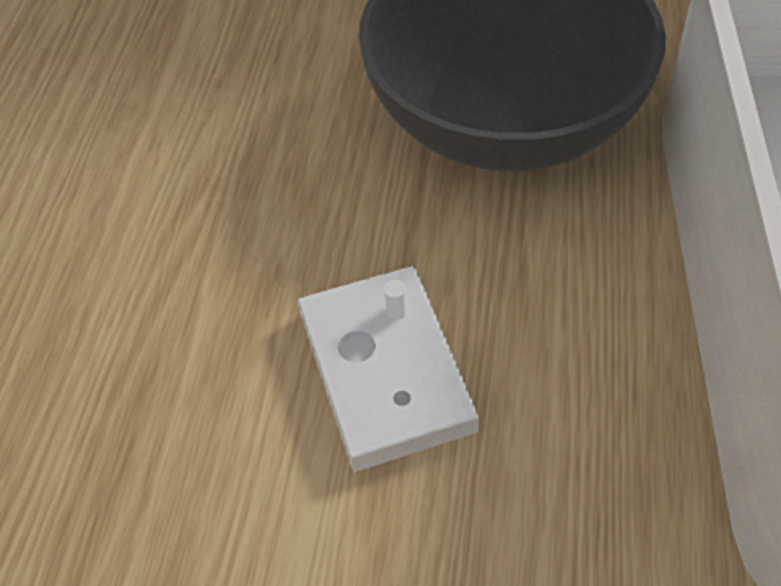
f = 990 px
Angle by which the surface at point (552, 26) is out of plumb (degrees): 42 degrees
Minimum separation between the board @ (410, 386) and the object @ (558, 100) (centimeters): 4 cm
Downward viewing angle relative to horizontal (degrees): 54 degrees
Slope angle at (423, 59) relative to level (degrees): 44 degrees
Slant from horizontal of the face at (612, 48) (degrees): 56 degrees
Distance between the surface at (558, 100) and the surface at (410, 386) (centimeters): 15 cm
